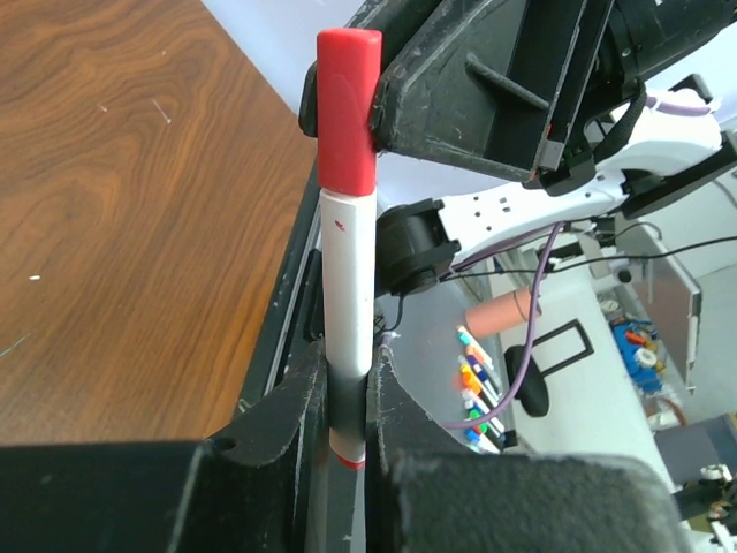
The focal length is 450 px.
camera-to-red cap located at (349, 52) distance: 78 millimetres
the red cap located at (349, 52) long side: 29 millimetres
